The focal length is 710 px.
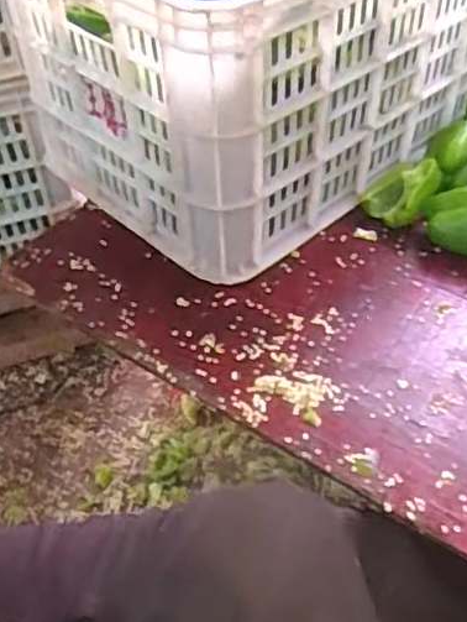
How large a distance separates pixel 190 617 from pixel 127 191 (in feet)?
1.411

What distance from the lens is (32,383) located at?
1.081 meters

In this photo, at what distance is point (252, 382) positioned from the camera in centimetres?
62.3

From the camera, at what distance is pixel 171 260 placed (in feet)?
2.378

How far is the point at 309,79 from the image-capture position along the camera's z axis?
2.029 ft

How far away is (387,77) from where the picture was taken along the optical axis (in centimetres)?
69.1

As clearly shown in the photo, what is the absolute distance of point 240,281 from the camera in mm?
699

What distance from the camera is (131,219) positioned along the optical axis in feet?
2.519

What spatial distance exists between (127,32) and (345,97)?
21.2 cm

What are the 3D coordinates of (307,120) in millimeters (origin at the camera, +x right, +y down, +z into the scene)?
(67, -174, 635)

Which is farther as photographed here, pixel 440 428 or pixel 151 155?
pixel 151 155

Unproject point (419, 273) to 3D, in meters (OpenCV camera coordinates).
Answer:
(0.187, -0.038, 0.711)

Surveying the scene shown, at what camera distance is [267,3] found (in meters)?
0.523

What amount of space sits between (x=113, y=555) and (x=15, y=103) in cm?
55.4

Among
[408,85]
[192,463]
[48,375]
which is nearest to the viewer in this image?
[408,85]

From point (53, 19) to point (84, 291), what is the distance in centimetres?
26.7

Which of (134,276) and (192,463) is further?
(192,463)

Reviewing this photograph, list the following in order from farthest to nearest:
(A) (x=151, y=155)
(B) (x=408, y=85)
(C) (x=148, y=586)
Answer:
(B) (x=408, y=85) → (A) (x=151, y=155) → (C) (x=148, y=586)

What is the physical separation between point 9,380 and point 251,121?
26.13 inches

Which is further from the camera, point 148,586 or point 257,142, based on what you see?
point 257,142

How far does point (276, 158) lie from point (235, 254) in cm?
10.0

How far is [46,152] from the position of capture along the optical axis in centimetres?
86.0

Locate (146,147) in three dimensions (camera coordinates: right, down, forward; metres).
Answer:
(-0.083, -0.155, 0.664)
